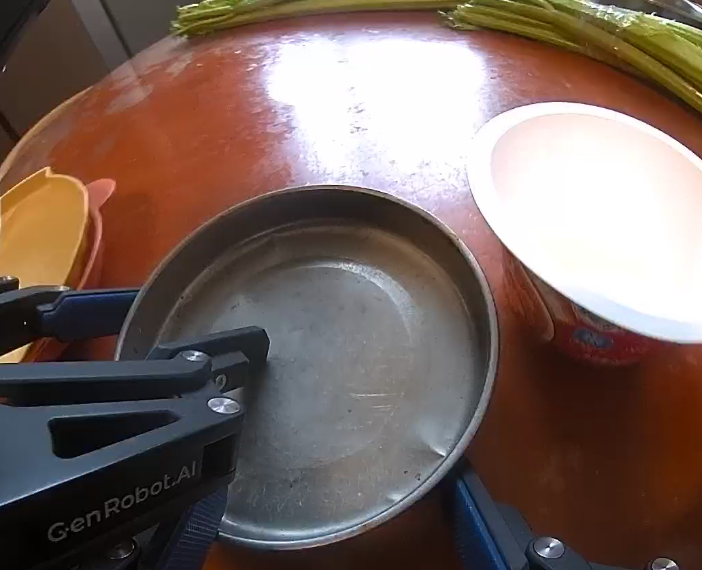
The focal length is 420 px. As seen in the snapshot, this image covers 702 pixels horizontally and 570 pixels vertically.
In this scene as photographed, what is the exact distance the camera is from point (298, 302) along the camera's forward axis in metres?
0.161

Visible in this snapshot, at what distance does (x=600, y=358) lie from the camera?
122 mm

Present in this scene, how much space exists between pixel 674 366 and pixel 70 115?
0.598 meters

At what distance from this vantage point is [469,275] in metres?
0.139

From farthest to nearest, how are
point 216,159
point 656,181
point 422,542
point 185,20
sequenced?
point 185,20
point 216,159
point 656,181
point 422,542

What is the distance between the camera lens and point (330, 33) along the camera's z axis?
14.32 inches

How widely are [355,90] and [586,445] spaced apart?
256 mm

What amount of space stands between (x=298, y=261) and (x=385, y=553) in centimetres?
11.4

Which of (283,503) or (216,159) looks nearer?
(283,503)

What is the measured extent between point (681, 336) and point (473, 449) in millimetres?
74

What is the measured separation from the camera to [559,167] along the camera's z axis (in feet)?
0.474

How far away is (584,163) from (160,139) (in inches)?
11.13

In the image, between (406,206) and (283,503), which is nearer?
(283,503)

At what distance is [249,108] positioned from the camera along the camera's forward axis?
0.285 m

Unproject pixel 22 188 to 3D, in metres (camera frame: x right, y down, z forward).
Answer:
(-0.204, -0.072, 0.201)

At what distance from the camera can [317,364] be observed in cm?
14.5

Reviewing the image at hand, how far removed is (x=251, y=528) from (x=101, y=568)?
0.060 metres

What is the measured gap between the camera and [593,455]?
114 millimetres

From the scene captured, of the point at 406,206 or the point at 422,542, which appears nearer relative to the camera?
the point at 422,542

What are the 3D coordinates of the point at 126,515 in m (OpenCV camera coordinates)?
(-0.039, 0.039, 0.057)

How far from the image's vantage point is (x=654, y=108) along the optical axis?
9.18 inches

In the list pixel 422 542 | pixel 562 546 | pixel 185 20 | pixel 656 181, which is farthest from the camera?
pixel 185 20

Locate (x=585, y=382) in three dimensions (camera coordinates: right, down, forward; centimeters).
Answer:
(8.4, 3.2, 13.0)
